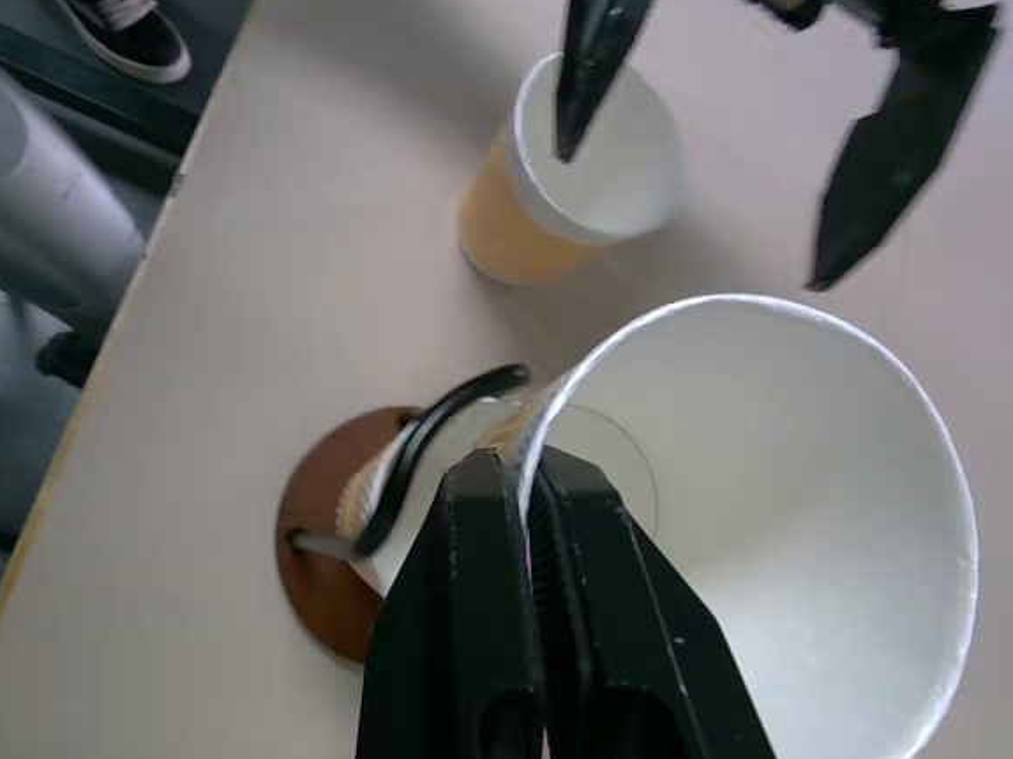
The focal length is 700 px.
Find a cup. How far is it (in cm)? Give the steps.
Pixel: (537, 212)
Edges: (496, 139), (665, 224)
Apparent span = sqrt((665 - 496)^2 + (224 - 139)^2) = 189 px
Physical span: about 6.9 cm
Distance from the camera = focal length * physical span / apparent span = 700 * 6.9 / 189 = 25.6 cm
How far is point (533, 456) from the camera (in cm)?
8.3
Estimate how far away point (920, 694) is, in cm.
9.1
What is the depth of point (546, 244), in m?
0.268
